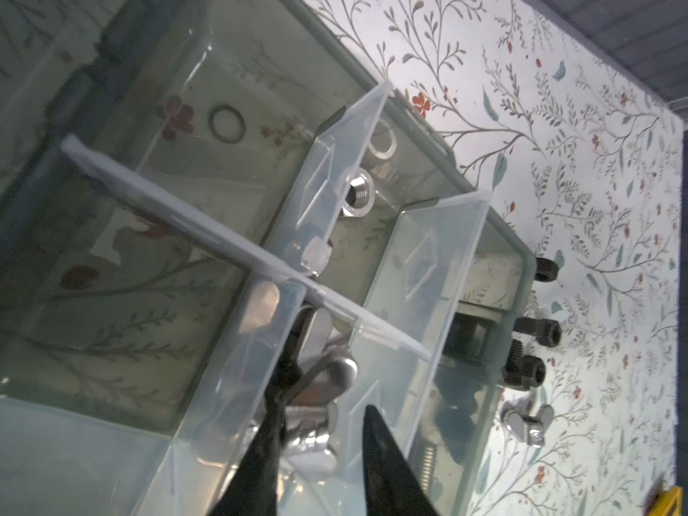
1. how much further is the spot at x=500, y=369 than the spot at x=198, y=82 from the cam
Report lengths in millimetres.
39
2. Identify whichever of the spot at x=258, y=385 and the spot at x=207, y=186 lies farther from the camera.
spot at x=207, y=186
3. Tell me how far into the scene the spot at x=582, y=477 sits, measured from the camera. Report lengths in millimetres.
331
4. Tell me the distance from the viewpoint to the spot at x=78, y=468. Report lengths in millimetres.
99
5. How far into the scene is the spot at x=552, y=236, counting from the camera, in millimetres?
287
